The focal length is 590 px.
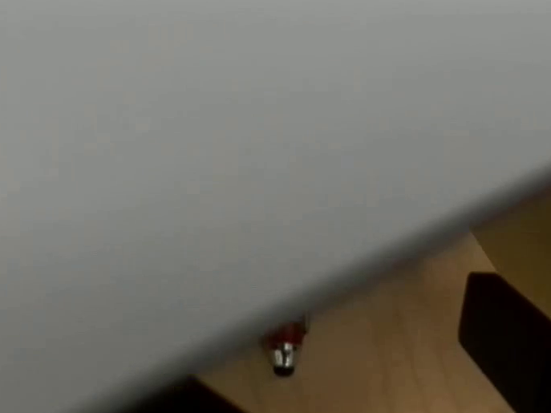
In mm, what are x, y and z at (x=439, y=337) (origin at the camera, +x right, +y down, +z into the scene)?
(49, 40, 187)

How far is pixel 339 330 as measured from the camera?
0.181 meters

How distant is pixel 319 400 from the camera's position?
17.4 cm

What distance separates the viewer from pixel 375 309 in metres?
0.186

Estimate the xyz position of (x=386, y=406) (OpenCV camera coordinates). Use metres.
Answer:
(0.032, 0.059, 0.177)

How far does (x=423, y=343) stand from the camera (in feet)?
0.609

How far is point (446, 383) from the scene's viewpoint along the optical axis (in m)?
0.183

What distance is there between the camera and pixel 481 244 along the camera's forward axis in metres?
0.199

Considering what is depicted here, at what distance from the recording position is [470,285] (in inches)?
6.41

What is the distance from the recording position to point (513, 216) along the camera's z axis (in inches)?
7.08

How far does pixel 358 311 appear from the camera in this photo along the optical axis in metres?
0.184
